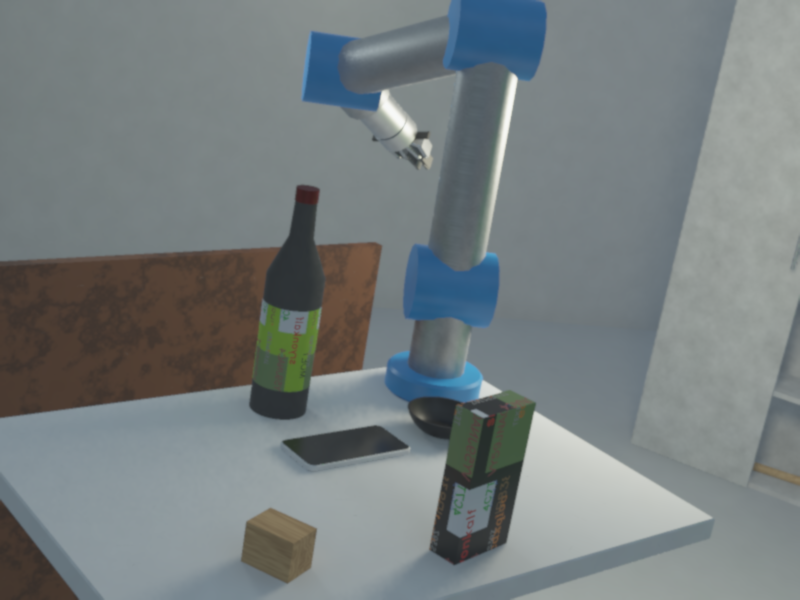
Can you estimate how far the bowl at (433, 415) is from the point at (457, 467)?
Answer: A string stretched from the point at (457, 467) to the bowl at (433, 415) would measure 0.37 meters.
Along the viewing direction, how far away is the point at (130, 492)?
Answer: The scene depth at the point at (130, 492) is 1.33 meters.
What's the camera depth reading for the box at (481, 475)?
Answer: In this image, the depth of the box at (481, 475) is roughly 1.27 meters.
Depth of the bowl at (433, 415) from the viewer?
Answer: The distance from the camera to the bowl at (433, 415) is 1.64 meters.
In the actual world, the point at (20, 445) is how far from the block at (278, 545)?
Answer: A string stretched from the point at (20, 445) to the block at (278, 545) would measure 0.38 meters.
The bottle at (290, 318) is it farther from camera than the block at (278, 545)?
Answer: yes
Depth reading at the point at (283, 476)?
Answer: Along the camera's viewing axis, the point at (283, 476) is 1.42 meters out.
The point at (274, 374) vs the point at (457, 467): is the first one nearer the camera?
Answer: no
